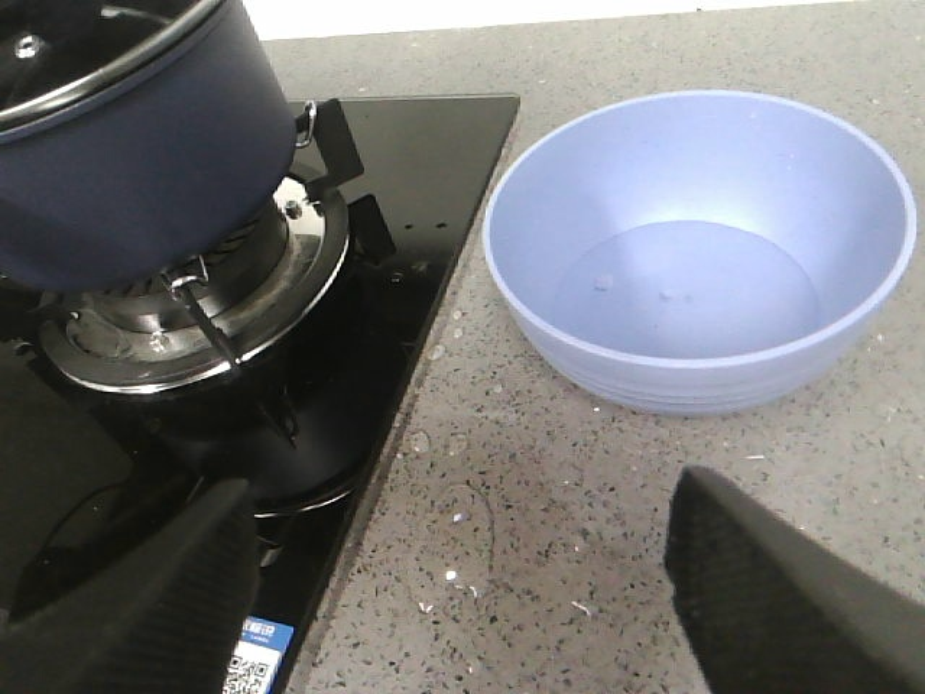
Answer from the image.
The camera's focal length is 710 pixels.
The lateral correction needed for the bowl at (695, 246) is to the right.
The forward distance from the fingertips along the tool axis to the bowl is 0.21 m.
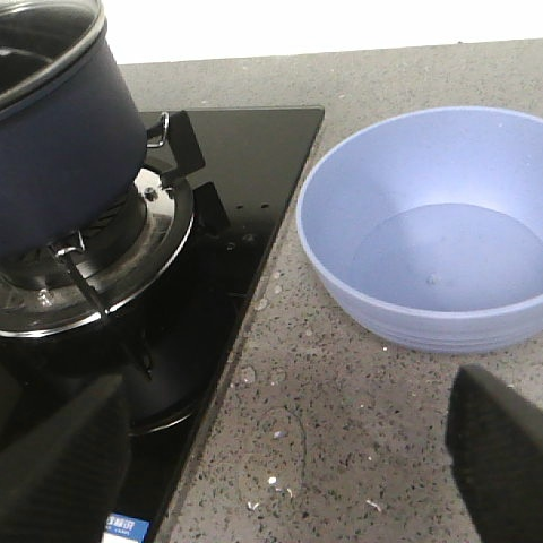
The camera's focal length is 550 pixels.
The lateral correction needed for the bowl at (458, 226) is to the right.
The forward distance from the fingertips along the tool axis to the bowl is 0.21 m.
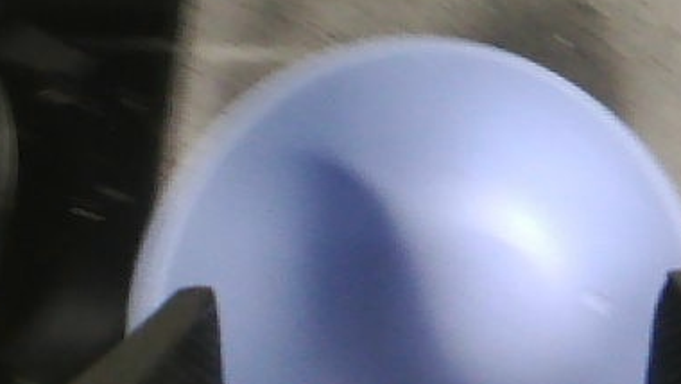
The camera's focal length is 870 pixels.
The forward distance from the fingertips along the tool axis to the light blue bowl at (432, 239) is 0.15 m.
